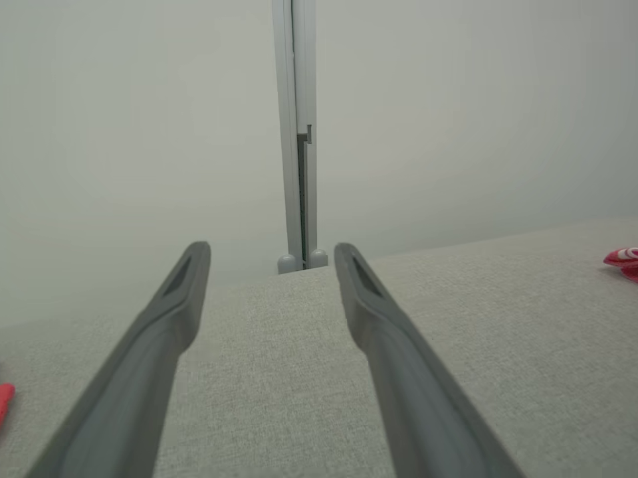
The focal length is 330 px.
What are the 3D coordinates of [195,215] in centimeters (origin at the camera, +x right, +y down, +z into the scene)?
(-23.3, -4.5, 59.3)

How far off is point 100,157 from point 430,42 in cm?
61.3

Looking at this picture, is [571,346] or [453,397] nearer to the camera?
[453,397]

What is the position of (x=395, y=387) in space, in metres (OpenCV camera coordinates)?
(0.015, 0.029, 0.066)

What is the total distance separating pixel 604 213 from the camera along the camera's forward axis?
2.870ft

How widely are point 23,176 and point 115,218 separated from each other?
15.9cm

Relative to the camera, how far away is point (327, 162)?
0.632 m

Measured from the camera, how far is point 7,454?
18.6cm

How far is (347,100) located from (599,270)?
437mm

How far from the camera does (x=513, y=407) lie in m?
0.222

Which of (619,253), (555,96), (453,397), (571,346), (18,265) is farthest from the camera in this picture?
(555,96)

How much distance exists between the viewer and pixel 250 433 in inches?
8.07

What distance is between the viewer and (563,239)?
1.520 feet

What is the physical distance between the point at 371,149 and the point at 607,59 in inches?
21.03

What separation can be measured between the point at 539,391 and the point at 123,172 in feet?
1.998

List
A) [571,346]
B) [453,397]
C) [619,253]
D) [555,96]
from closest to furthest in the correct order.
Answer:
[453,397], [571,346], [619,253], [555,96]

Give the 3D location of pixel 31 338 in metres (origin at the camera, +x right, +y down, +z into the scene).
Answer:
(-0.297, 0.104, 0.301)

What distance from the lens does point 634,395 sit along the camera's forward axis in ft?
0.749

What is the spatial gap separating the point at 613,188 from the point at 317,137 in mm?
767

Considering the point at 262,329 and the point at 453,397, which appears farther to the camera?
the point at 262,329

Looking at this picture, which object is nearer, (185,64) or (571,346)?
(571,346)

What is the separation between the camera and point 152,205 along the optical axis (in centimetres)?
56.2

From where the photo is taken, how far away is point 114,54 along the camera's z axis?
453 mm
